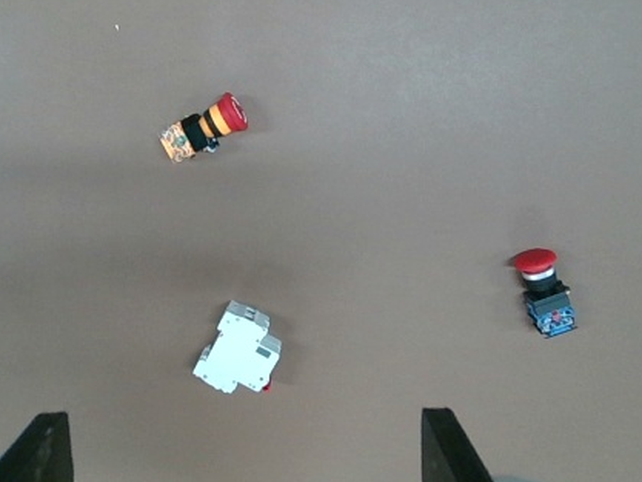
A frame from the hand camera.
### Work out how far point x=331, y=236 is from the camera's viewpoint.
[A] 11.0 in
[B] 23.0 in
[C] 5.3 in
[B] 23.0 in

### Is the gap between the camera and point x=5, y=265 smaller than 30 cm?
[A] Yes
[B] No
[B] No

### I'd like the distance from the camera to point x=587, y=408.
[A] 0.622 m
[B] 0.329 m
[A] 0.622 m

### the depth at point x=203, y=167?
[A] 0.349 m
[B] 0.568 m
[B] 0.568 m

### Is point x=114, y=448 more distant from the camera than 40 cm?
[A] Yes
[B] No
[A] Yes

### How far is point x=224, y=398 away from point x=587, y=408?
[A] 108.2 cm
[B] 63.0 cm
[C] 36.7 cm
[C] 36.7 cm

